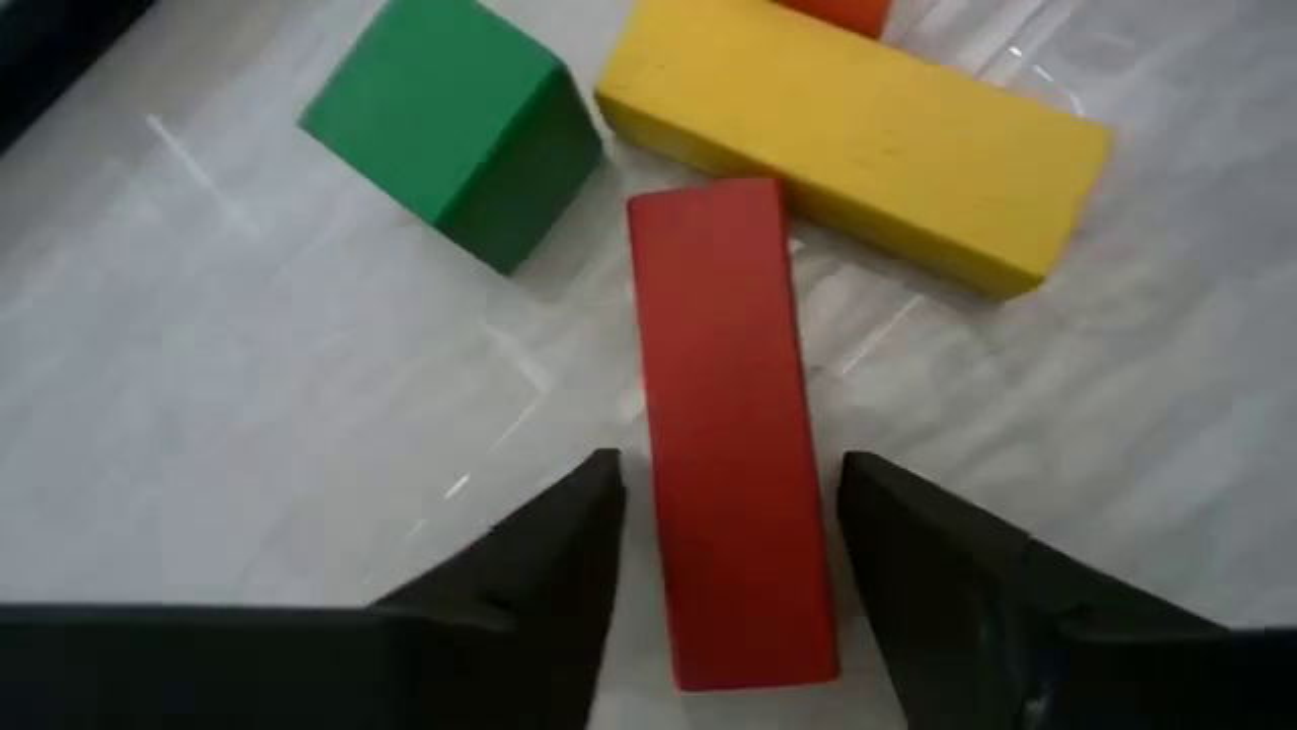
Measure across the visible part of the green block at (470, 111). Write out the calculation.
Physical size ≈ 2.8 cm
Edges: (401, 205), (527, 36)
Size in pixels = √((527 − 401)² + (205 − 36)²) = 211 px
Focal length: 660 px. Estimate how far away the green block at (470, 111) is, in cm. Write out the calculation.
Depth = focal length × physical size ÷ size in pixels = 660 × 2.8 ÷ 211 = 8.8 cm
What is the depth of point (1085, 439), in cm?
10.1
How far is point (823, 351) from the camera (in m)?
0.108
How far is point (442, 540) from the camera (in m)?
0.115
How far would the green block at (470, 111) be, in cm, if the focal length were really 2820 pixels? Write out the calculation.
Depth = focal length × physical size ÷ size in pixels = 2820 × 2.8 ÷ 211 = 37.4 cm
